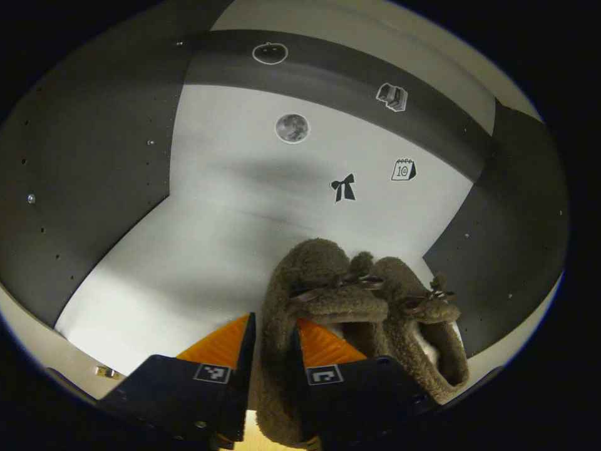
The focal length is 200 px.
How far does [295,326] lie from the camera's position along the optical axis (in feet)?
0.367

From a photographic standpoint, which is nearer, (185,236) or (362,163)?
(185,236)

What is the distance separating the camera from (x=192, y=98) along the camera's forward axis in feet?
0.593

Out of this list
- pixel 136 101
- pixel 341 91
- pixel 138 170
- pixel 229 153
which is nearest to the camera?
pixel 136 101

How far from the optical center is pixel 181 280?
0.163 metres

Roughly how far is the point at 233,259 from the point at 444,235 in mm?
372

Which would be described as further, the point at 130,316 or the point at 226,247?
the point at 226,247

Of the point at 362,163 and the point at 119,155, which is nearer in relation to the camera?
the point at 119,155

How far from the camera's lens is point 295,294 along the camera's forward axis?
0.400 feet

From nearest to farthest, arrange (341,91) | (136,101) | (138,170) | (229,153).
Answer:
(136,101) → (138,170) → (341,91) → (229,153)

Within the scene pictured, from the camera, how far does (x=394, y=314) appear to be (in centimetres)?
13.7

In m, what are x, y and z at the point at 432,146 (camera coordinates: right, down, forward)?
(0.202, -0.131, 0.228)

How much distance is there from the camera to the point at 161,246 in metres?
0.188

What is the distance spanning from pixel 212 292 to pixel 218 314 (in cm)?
2.6

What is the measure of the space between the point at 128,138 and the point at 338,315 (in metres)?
0.245

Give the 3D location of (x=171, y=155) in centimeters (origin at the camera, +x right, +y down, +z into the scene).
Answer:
(-18.3, -11.8, 23.1)

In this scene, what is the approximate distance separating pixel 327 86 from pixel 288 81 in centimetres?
4.7

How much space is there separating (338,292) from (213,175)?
24.5cm

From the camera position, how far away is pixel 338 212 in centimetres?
30.7

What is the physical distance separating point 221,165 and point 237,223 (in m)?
0.098

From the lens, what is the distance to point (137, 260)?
0.155 meters

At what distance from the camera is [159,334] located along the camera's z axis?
0.107 metres

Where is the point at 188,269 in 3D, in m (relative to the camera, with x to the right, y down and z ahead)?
(-0.114, 0.052, 0.179)
